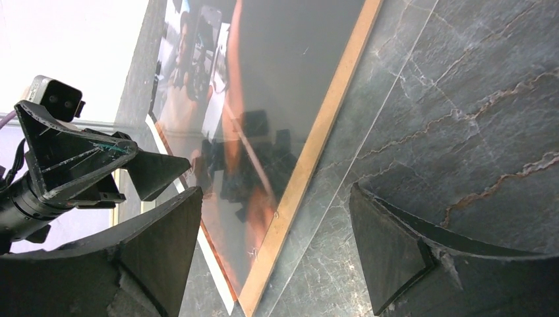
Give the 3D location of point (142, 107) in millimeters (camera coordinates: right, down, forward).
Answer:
(-285, -108, 594)

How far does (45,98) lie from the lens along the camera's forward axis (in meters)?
0.305

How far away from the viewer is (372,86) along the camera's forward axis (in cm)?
14.5

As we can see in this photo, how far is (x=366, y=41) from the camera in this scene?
14.6cm

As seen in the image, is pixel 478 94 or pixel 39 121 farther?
pixel 39 121

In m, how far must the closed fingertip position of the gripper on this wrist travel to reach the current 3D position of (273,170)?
0.057

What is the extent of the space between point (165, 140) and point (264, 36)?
270 mm

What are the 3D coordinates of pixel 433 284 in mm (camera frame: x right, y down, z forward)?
(37, 30, 68)

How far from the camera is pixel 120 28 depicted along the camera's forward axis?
2.136ft

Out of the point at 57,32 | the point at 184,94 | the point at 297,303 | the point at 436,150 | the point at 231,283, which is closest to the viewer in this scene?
the point at 436,150

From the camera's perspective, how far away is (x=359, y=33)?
14.8cm

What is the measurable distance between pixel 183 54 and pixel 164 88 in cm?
8.4

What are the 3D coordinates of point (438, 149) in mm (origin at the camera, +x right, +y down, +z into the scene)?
(68, -4, 119)

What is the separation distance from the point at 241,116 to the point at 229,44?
3.00 inches

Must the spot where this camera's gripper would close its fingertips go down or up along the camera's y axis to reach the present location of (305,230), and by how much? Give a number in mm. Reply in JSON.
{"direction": "down", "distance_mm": 28}

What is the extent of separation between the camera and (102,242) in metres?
0.075

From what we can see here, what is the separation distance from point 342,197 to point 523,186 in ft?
0.262

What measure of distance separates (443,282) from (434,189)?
65 mm

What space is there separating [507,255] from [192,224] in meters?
0.112

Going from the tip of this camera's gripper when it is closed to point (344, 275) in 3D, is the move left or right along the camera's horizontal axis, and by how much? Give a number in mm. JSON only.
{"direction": "right", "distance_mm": 38}

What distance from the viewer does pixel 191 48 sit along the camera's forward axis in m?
0.350

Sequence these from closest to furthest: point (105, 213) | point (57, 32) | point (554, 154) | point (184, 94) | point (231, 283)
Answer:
point (554, 154), point (231, 283), point (184, 94), point (57, 32), point (105, 213)

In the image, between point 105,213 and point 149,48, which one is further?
point 105,213

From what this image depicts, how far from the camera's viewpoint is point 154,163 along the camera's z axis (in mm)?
343

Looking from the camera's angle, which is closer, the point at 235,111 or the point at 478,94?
the point at 478,94

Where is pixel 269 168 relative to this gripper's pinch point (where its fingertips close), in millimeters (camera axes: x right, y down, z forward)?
(-5, -10, 60)

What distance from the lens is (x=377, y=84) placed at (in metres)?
0.143
